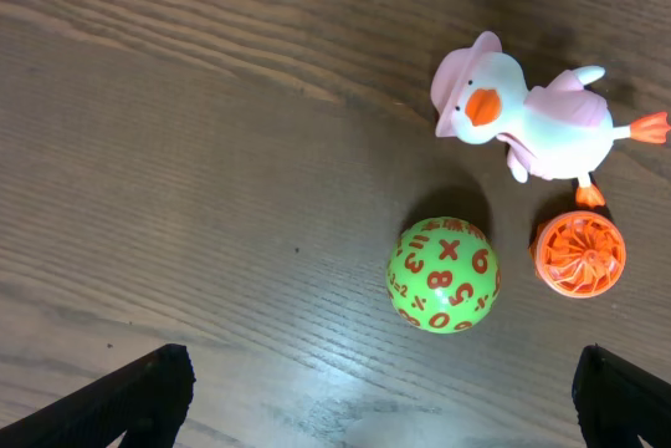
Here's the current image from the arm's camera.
When the green ball and the orange ribbed wheel are slid together sideways, which edge of the orange ribbed wheel makes contact, right or left?
A: left B: right
Answer:
A
After swapping the positions of the green ball and the orange ribbed wheel in an editor, which side of the green ball is the orange ribbed wheel on, left or right?
A: left B: right
Answer:
A
